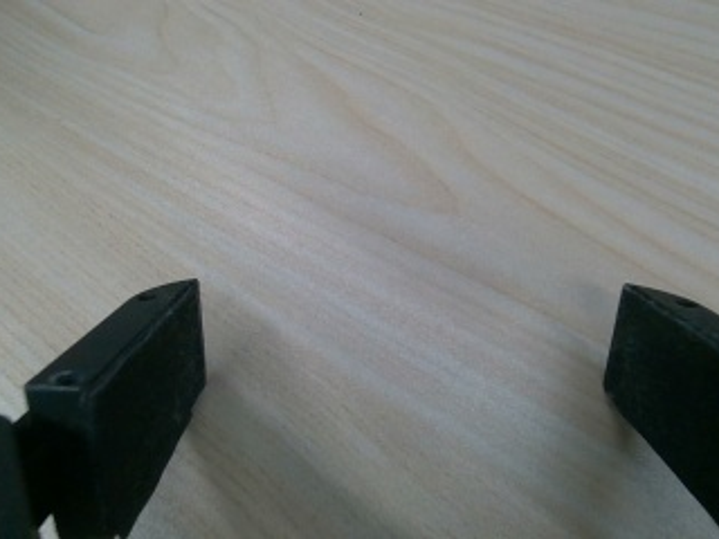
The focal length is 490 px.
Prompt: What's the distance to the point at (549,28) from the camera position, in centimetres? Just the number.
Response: 16

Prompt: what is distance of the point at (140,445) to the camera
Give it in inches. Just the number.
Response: 3

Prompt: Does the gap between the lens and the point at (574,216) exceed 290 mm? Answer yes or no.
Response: no

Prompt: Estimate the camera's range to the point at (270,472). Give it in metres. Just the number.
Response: 0.09

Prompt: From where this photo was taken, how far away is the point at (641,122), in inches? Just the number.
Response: 5

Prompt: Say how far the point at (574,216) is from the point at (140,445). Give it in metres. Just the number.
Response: 0.11

